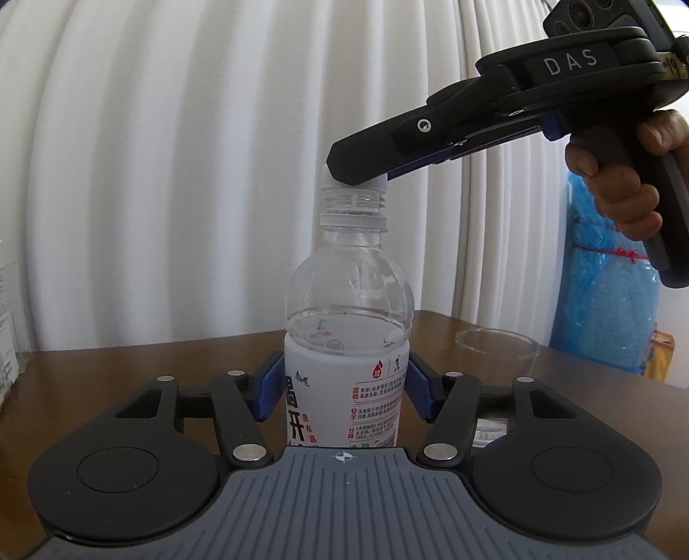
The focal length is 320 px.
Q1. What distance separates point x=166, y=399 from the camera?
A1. Around 7.8 cm.

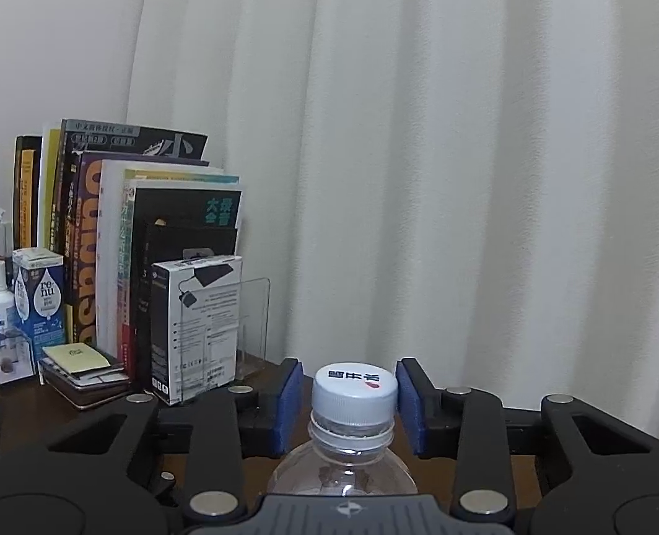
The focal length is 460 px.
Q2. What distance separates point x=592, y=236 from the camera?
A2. Around 42.5 cm.

